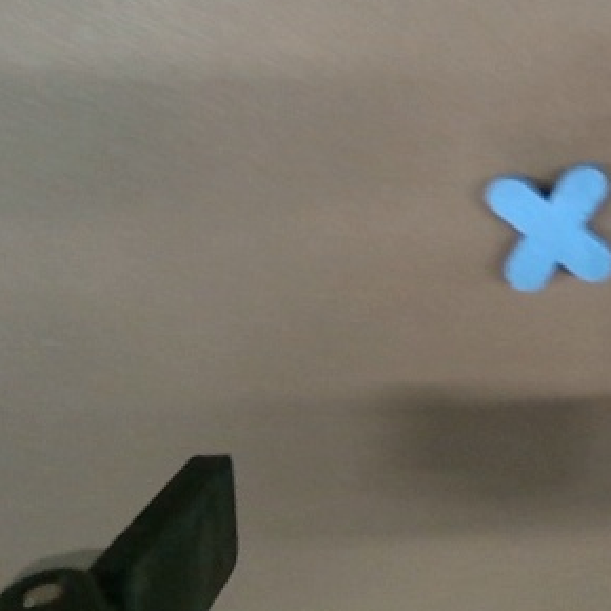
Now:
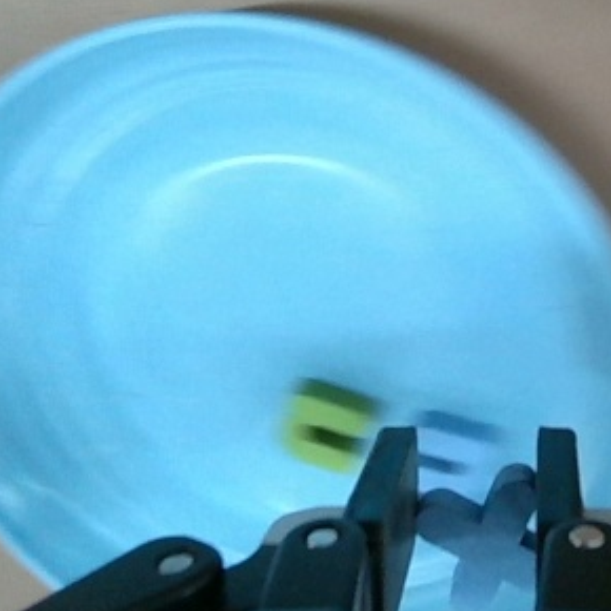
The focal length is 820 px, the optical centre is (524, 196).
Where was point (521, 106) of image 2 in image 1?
out of view
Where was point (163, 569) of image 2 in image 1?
on the gripper
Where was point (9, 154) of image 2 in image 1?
out of view
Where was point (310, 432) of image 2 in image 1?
out of view
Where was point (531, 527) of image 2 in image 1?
on the gripper
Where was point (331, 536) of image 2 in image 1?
on the gripper
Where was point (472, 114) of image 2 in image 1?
out of view
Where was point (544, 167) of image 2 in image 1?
out of view
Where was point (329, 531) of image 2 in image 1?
on the gripper
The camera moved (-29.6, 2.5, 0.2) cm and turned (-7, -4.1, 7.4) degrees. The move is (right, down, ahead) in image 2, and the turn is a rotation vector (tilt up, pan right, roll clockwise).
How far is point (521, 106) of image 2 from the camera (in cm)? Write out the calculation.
Same point in image 1: out of view, so can't triangulate
Estimated depth ≈ 20.5 cm
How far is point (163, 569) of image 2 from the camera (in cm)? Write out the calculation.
Same point in image 1: it moves with the camera, so can't triangulate
Estimated depth ≈ 10.7 cm
